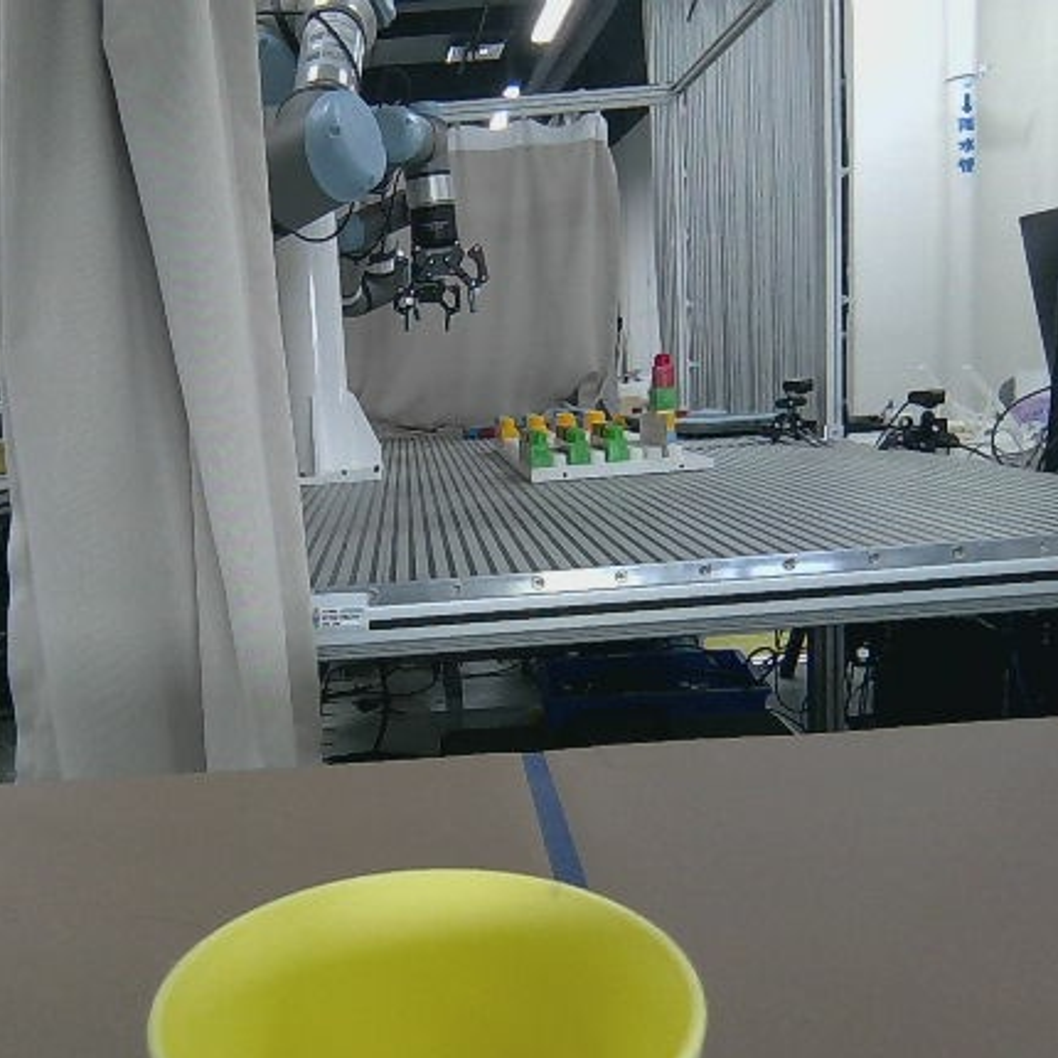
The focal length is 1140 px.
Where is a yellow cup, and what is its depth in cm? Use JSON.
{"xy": [421, 1022], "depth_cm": 20.0}
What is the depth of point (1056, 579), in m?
1.088
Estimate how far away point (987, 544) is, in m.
1.082
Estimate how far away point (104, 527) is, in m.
1.035
